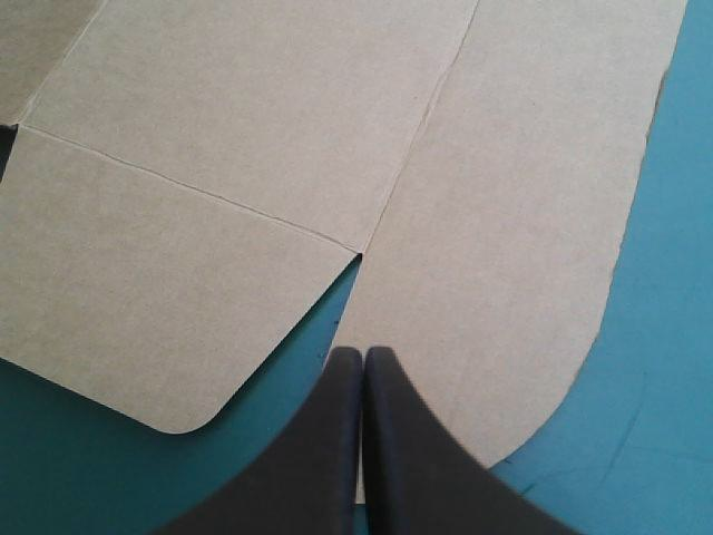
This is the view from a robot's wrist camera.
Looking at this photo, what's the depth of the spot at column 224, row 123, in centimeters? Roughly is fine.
~26 cm
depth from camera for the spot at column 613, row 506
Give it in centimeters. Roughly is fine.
~19 cm
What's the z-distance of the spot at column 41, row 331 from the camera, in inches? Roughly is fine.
~9 in
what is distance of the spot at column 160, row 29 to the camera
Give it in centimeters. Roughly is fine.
~29 cm
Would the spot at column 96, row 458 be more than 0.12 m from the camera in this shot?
yes
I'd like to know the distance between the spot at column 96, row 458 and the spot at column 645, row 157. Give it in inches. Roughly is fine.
~10 in
